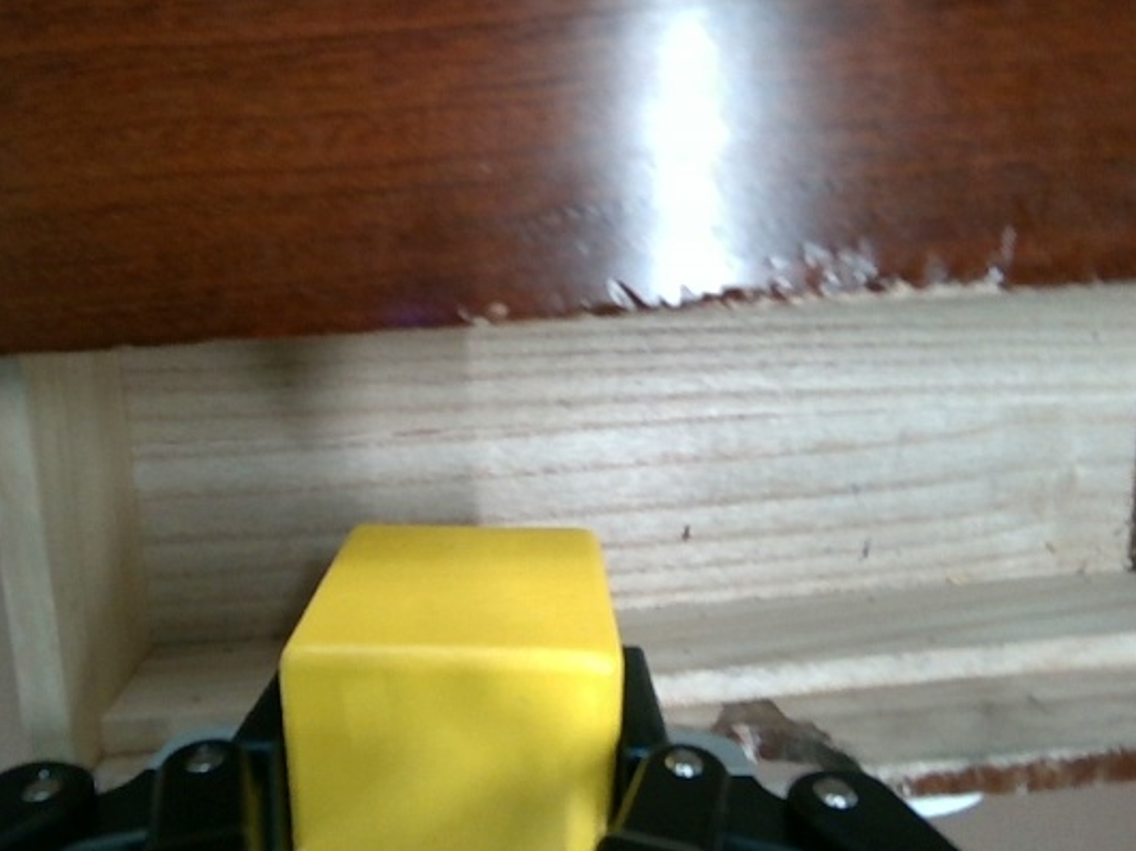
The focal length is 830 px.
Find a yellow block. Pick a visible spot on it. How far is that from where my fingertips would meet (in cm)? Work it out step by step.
Where the fingertips would meet: pixel (472, 691), depth ≈ 16.4 cm
Yellow block: pixel (452, 659), depth ≈ 12.1 cm
Forward = object depth − fingertip depth = 12.1 − 16.4 = -4.3 cm
Right of the fingertips ≈ 0.0 cm
Down from the fingertips ≈ -2.0 cm
Total distance = √(forward² + right² + down²) = √((-4.3)² + 0.0² + (-2.0)²) = 4.7 cm
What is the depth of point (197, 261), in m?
0.134
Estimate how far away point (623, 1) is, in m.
0.136
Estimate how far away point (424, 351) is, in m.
0.226
